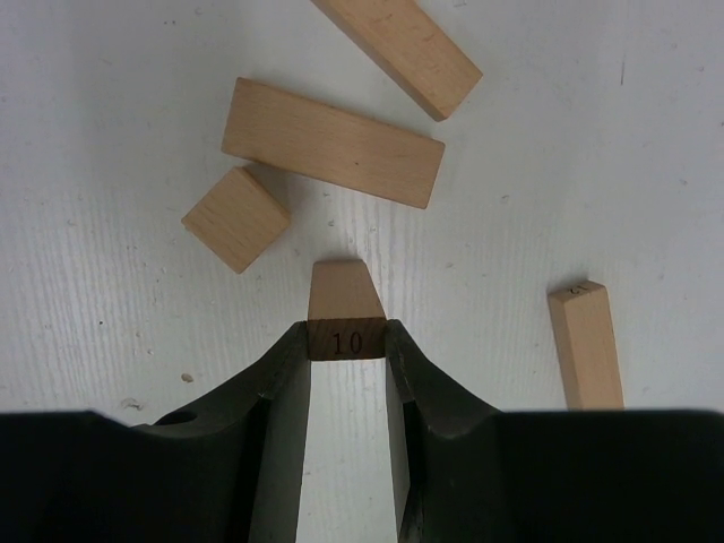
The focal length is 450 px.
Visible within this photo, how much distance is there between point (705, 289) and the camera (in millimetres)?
249

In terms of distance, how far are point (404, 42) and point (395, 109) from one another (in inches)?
1.09

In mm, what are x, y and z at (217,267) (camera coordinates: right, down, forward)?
(-65, -3, 199)

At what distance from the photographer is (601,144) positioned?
0.716 ft

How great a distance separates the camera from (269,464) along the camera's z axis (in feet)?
0.253

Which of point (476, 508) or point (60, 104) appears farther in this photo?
point (60, 104)

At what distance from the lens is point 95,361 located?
0.652ft

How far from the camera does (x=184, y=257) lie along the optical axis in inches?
7.71

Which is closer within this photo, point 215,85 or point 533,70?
point 215,85

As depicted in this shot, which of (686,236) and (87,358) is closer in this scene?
(87,358)

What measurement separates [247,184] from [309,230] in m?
0.043

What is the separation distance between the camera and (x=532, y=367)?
240 millimetres

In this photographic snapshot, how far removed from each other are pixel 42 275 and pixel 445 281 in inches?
7.04

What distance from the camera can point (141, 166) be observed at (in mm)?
185

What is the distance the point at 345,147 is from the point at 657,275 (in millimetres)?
185

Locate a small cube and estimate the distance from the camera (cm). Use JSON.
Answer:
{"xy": [235, 218], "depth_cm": 16.8}

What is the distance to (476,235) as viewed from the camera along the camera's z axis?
8.57 inches

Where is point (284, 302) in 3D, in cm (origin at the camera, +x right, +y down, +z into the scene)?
(-3.7, 1.3, 20.8)
